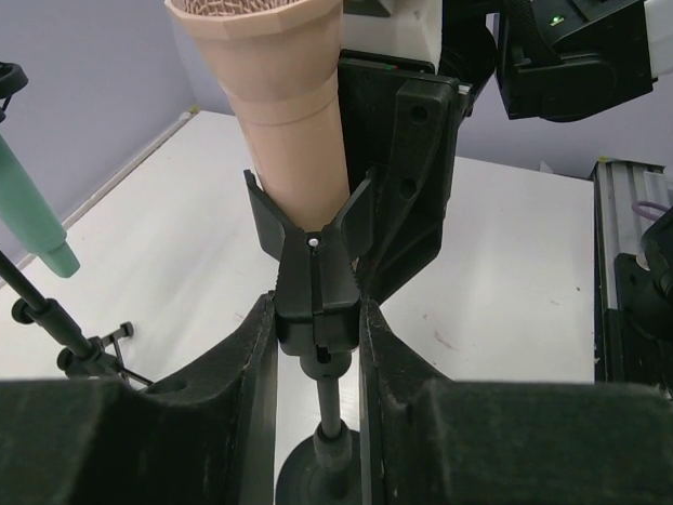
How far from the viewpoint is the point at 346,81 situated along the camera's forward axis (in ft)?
0.65

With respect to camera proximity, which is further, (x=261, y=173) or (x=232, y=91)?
(x=261, y=173)

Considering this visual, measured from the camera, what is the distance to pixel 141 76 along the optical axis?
0.72 meters

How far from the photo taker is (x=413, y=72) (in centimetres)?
18.3

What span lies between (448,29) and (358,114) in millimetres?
75

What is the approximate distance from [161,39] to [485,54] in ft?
2.24

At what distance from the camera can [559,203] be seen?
0.60m

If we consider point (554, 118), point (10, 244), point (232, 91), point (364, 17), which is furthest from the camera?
point (10, 244)

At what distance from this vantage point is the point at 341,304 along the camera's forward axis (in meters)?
0.13

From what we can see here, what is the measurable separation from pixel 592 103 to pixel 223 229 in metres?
0.48

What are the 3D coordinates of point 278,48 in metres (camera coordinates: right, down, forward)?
(-0.015, -0.054, 0.111)

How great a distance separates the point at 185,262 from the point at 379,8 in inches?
18.12

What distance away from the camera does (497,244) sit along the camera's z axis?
555 mm

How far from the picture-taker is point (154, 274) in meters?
0.55

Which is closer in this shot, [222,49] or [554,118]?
[222,49]

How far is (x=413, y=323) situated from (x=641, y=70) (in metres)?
0.32

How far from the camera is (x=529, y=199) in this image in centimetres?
61.3

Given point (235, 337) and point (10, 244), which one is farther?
point (10, 244)

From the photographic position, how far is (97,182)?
682 millimetres

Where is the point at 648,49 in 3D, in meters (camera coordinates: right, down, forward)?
(0.162, -0.106, 0.217)

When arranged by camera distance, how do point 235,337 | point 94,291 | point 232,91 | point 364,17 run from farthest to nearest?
point 94,291 > point 364,17 > point 232,91 > point 235,337

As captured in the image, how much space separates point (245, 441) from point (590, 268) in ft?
1.82

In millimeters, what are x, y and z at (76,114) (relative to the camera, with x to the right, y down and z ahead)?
(-382, -204, 622)
